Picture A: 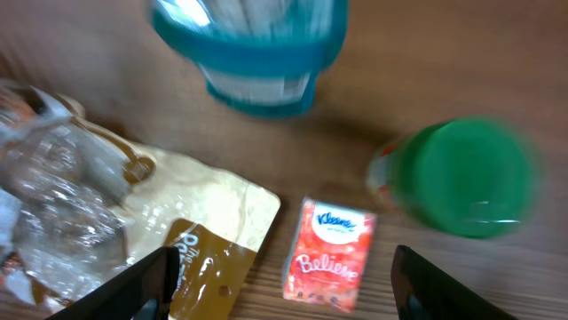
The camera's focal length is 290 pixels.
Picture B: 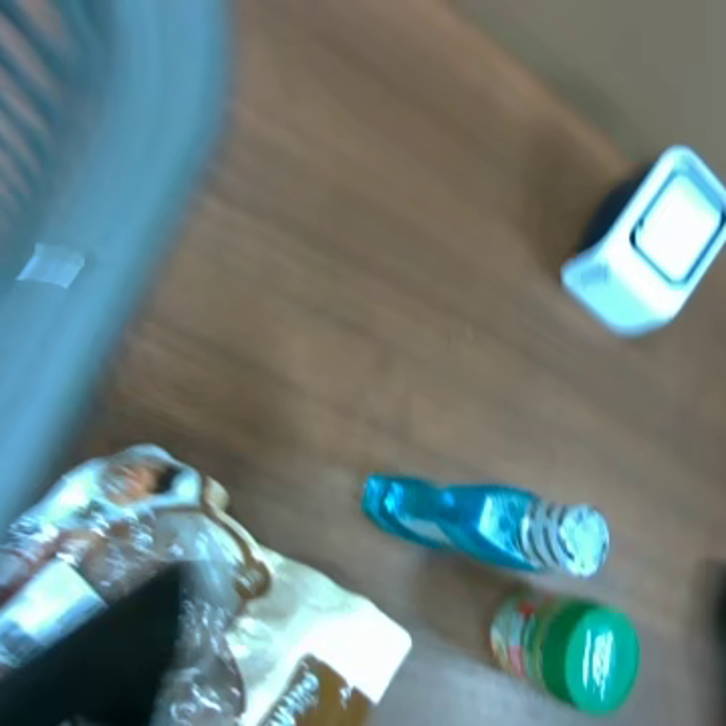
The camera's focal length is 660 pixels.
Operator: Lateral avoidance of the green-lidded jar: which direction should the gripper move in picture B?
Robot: left
